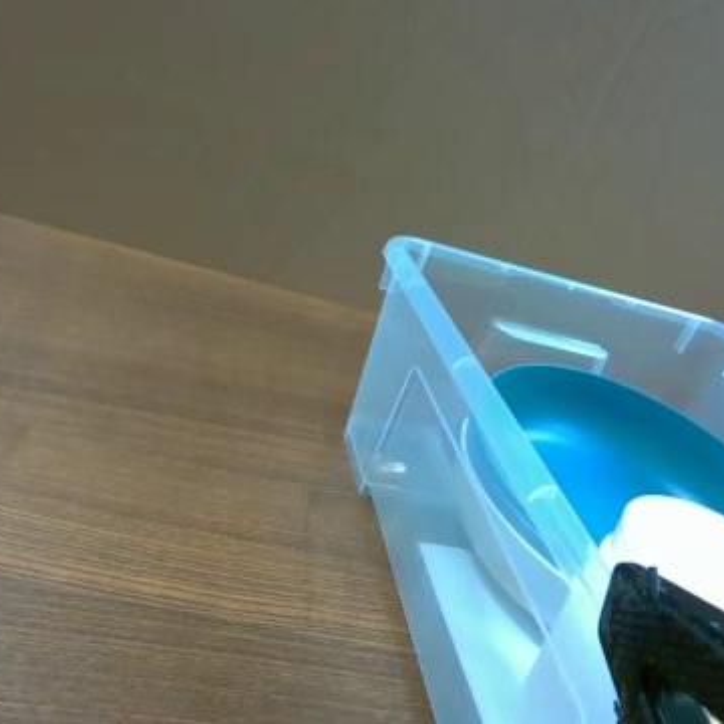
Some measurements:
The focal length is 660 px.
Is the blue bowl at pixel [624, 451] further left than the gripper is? Nope
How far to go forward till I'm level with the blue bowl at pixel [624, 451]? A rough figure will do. Still 12 inches.
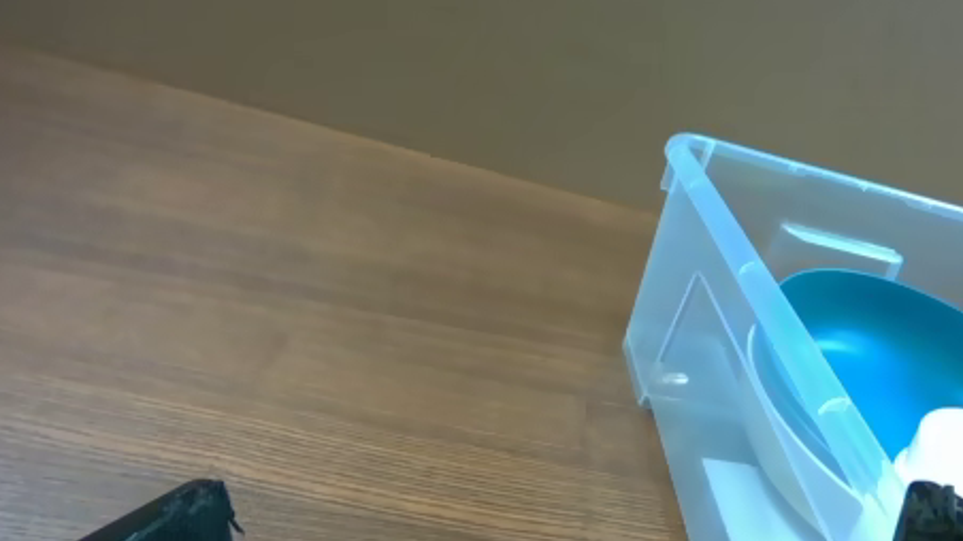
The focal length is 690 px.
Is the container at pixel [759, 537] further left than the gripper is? Nope
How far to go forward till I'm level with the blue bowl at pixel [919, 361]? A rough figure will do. Still 12 inches.
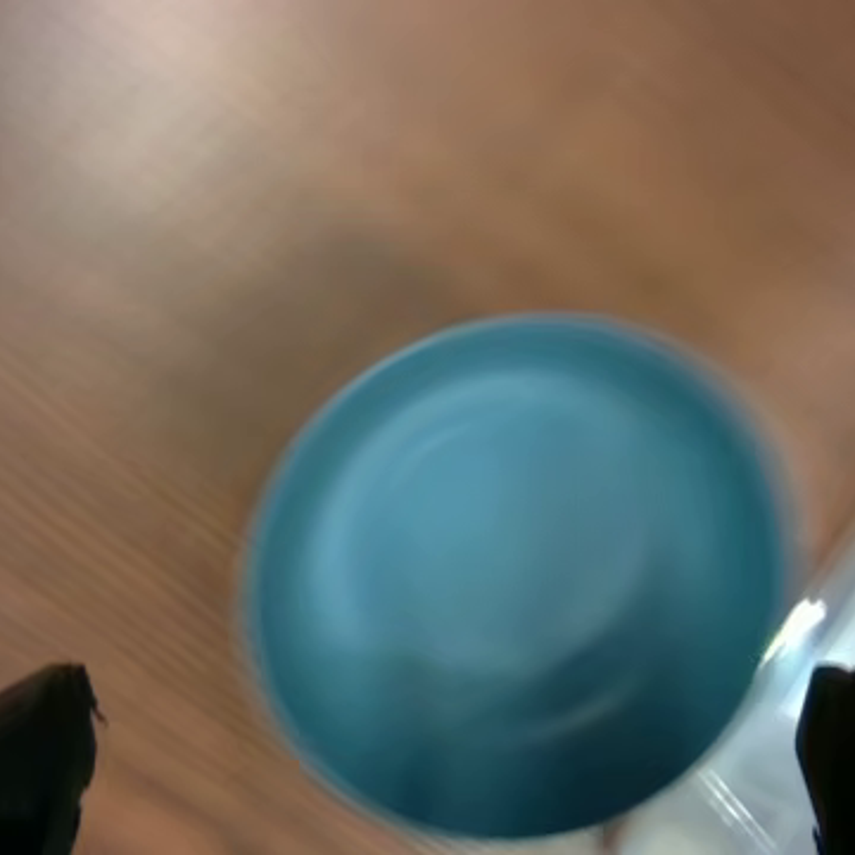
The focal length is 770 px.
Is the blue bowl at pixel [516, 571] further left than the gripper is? Nope
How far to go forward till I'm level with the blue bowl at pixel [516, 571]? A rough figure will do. Still 8 inches.
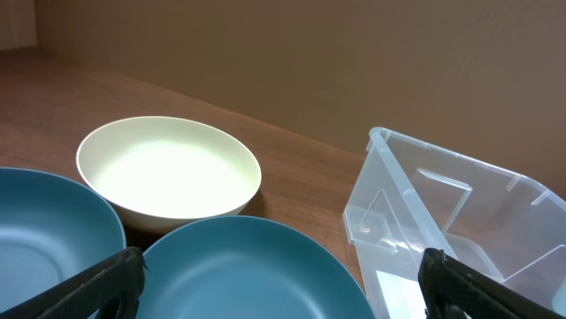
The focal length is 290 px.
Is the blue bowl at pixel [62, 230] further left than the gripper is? Yep
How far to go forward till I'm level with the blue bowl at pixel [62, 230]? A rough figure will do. Still 5 inches.
